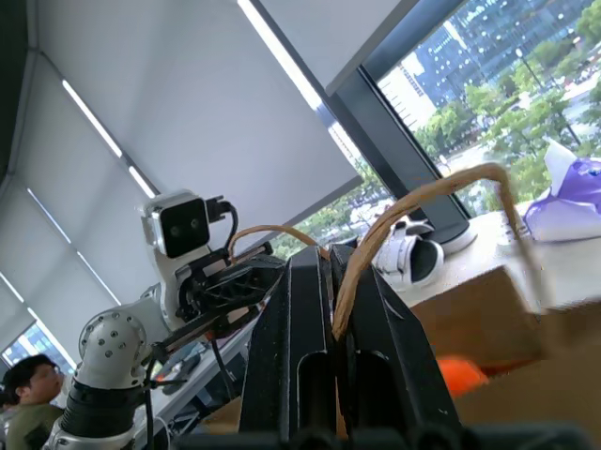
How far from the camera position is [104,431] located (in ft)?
0.971

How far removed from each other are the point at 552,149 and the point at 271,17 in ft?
2.712

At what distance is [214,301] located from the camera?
252mm

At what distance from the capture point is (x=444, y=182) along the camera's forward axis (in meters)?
0.073

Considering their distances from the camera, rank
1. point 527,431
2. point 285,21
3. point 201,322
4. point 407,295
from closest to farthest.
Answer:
1. point 527,431
2. point 201,322
3. point 407,295
4. point 285,21

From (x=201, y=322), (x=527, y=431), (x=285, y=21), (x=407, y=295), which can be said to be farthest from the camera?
(x=285, y=21)

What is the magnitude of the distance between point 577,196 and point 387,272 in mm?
315

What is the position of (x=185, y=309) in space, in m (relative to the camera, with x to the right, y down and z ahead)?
(-0.078, 0.060, 0.263)

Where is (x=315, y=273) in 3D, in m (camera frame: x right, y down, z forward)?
(0.004, 0.010, 0.079)

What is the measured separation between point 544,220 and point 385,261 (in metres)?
0.269

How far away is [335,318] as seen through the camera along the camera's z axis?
0.068 m

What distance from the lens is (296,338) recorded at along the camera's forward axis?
6.4 centimetres

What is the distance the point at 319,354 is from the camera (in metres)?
0.061

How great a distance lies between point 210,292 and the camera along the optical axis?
0.832 ft

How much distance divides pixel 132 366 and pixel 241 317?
0.379ft

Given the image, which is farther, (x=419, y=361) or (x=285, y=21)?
(x=285, y=21)

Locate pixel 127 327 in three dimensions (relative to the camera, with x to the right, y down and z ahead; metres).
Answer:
(-0.138, 0.084, 0.302)

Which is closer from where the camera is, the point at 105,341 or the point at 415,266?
the point at 105,341

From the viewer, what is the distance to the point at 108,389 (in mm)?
294

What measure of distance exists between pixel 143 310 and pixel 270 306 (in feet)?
0.890

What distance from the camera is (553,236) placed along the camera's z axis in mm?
487

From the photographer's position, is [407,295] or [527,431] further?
[407,295]
